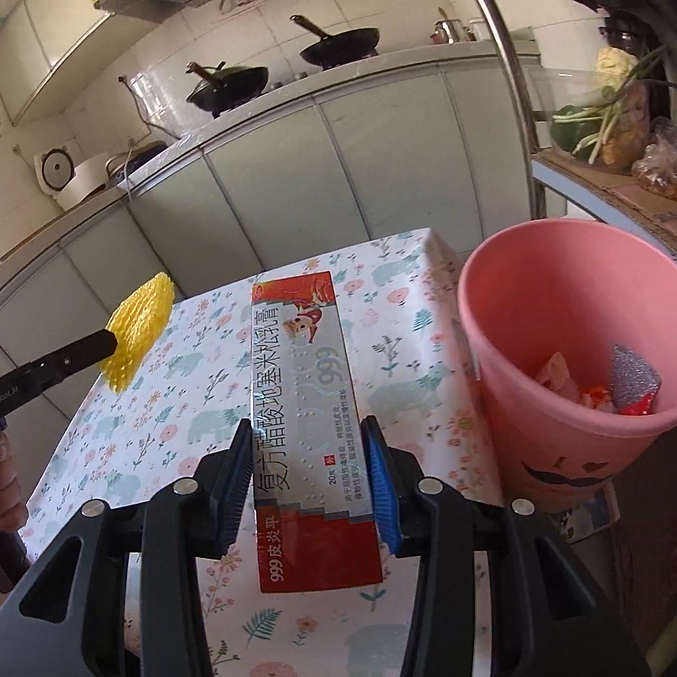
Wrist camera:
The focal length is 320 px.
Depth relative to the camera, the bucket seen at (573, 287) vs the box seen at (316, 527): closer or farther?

Farther

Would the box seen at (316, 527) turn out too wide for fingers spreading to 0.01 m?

Yes

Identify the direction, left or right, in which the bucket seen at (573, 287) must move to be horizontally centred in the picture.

Left

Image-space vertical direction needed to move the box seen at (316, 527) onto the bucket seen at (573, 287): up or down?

Up

